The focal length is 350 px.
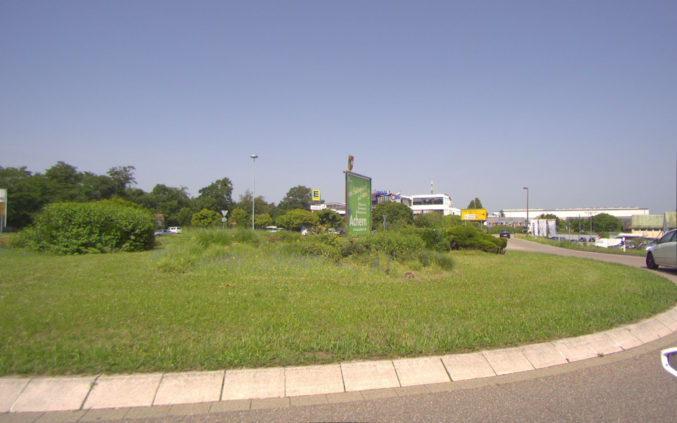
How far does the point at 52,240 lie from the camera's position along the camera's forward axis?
37.4ft

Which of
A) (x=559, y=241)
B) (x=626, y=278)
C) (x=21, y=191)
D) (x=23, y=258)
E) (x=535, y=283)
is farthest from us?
(x=21, y=191)

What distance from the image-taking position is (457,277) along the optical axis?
7.24m

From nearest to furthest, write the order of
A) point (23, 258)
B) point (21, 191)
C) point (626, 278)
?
point (626, 278) < point (23, 258) < point (21, 191)

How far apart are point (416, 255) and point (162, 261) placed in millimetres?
6222

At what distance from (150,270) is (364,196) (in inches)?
419

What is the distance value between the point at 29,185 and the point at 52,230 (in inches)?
3055

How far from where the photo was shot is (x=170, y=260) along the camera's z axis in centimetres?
761

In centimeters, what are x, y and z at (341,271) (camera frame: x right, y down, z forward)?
(0, 122, 761)

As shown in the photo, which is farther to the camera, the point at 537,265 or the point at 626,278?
the point at 537,265

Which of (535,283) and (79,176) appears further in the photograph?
(79,176)

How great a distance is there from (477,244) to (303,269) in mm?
11200

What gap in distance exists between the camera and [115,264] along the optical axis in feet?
25.1

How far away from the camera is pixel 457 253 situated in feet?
43.0

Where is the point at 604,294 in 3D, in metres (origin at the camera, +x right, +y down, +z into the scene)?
(4.75, 1.39, 6.26)

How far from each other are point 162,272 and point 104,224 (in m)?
7.26

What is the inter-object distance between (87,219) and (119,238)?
1.14 metres

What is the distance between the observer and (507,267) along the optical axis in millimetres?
9271

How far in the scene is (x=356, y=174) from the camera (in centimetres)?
1544

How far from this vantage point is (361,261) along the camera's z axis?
9155mm

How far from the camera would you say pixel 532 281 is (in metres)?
7.24

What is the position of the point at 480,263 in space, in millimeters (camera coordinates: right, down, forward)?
(4006, 1352, 9960)

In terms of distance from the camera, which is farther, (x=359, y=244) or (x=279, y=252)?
(x=359, y=244)
